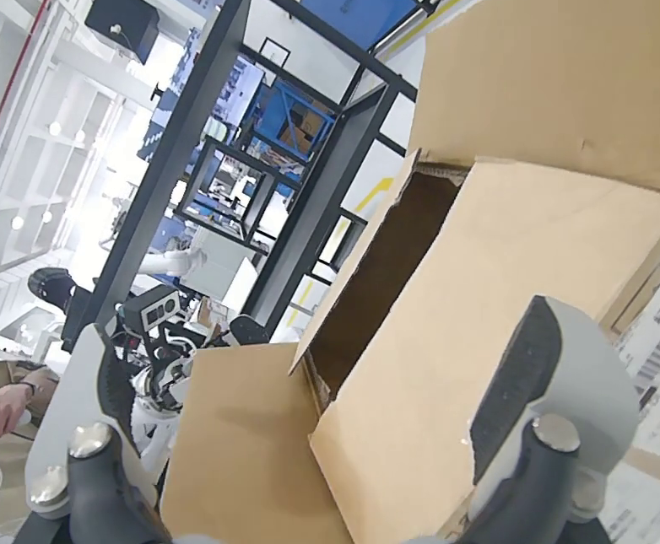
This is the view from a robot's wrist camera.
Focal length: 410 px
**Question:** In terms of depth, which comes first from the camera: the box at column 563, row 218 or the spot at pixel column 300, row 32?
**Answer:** The box at column 563, row 218.

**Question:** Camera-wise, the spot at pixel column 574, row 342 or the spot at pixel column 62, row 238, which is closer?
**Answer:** The spot at pixel column 574, row 342.

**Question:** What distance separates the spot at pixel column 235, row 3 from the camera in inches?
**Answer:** About 28.9 in.

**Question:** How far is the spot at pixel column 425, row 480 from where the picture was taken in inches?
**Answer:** About 8.0 in.

